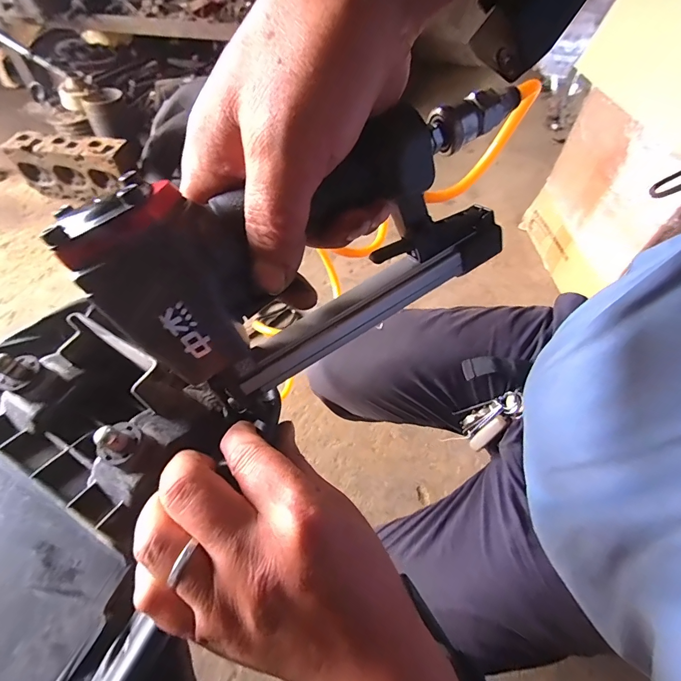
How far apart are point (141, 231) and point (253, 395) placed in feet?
0.364

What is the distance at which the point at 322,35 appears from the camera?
0.389 ft

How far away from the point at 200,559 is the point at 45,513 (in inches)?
4.12

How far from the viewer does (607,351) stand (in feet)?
0.902

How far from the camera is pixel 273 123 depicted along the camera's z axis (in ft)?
0.410

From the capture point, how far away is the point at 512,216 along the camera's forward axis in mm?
1279

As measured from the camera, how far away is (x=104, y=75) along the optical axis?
1.595 metres

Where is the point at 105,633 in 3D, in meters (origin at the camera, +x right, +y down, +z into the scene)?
(-0.111, 0.138, 0.176)

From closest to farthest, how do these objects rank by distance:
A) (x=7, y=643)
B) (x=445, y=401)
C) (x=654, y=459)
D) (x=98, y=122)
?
(x=7, y=643), (x=654, y=459), (x=445, y=401), (x=98, y=122)

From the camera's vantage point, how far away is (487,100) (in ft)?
0.623

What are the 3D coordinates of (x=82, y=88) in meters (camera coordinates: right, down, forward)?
(-0.975, -0.954, 1.411)

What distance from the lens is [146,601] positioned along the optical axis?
0.517ft

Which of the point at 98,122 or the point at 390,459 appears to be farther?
the point at 98,122

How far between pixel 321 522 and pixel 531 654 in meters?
0.368

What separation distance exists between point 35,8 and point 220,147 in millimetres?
1982

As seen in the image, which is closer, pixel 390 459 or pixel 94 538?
pixel 94 538

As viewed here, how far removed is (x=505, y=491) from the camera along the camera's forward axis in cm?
44.5

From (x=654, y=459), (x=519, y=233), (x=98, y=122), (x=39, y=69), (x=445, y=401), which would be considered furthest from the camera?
(x=39, y=69)

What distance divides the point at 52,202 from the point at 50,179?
7.5 centimetres

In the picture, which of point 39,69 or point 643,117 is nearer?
point 643,117

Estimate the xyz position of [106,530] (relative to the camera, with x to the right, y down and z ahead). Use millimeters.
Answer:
(-122, 99, 194)

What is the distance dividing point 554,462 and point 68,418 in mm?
369

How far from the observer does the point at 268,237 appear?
151mm
